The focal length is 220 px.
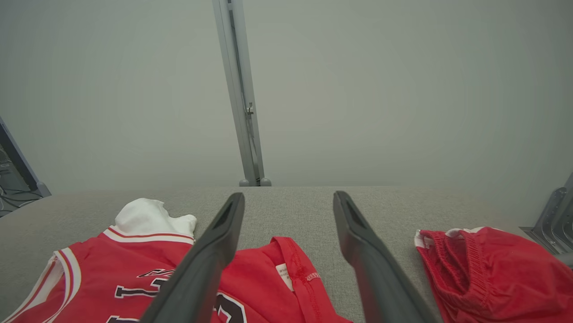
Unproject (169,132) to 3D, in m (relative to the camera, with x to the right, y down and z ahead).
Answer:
(-0.397, -0.164, 0.752)

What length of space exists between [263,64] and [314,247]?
53.6 cm

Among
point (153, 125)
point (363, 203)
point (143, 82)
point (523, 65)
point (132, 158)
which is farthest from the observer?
point (132, 158)

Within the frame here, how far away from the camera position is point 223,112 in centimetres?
69.6

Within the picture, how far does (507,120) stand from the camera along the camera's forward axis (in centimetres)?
58.2

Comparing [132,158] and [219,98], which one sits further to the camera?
[132,158]

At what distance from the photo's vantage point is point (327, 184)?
0.775 m

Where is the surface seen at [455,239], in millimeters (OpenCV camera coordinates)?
(198, 69, 251)

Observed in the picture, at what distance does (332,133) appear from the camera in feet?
2.248

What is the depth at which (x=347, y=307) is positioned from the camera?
0.751 ft

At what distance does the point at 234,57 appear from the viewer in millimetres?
623

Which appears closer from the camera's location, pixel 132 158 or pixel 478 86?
pixel 478 86

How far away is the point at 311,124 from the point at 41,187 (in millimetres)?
1219

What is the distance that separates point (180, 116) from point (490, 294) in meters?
0.810

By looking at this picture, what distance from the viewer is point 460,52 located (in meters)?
0.532

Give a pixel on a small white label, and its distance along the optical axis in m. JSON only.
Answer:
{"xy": [283, 276], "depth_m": 0.236}

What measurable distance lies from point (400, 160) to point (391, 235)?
1.469 ft

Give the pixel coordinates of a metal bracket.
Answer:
(553, 216)

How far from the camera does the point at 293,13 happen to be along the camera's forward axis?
553 mm
